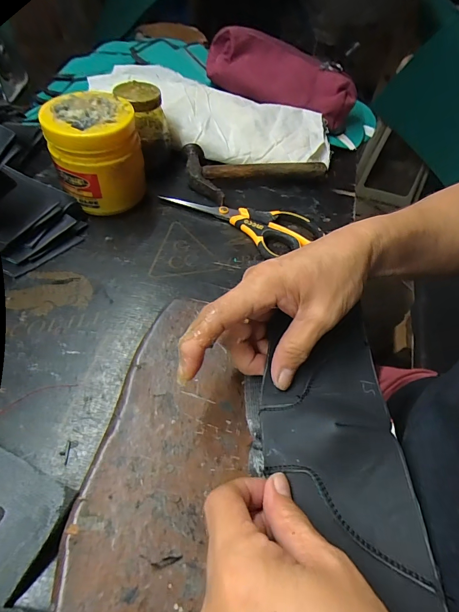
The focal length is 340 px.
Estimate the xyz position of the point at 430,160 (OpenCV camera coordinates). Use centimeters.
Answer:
(104.9, -75.9, 178.8)

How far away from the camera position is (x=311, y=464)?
20.8 centimetres

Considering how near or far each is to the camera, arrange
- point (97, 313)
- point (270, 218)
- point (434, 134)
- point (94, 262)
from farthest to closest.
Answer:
1. point (434, 134)
2. point (270, 218)
3. point (94, 262)
4. point (97, 313)

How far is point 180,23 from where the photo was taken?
149.7 cm

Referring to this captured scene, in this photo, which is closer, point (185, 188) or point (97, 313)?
point (97, 313)

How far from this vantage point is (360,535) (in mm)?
189

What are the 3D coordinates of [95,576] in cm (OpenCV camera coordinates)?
(-7.3, 14.7, 18.6)

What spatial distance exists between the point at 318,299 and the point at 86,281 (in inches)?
9.23

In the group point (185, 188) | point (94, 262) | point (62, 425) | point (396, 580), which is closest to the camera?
point (396, 580)

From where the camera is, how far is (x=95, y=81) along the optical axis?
0.507 meters

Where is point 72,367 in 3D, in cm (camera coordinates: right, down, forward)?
(-13.0, 5.0, 28.3)

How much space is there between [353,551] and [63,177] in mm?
403

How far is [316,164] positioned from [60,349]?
381 millimetres

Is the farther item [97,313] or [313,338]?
[97,313]

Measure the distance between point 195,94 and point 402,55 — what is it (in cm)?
132.5

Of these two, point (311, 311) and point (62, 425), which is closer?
point (311, 311)

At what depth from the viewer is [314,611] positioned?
126 millimetres

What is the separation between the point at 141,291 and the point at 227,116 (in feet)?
1.006

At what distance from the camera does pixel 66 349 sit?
29.2cm

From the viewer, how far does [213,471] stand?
22.4 cm

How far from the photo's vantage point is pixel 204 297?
34.1cm

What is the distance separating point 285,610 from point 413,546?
0.097 meters

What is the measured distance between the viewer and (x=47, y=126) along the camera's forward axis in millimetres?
328
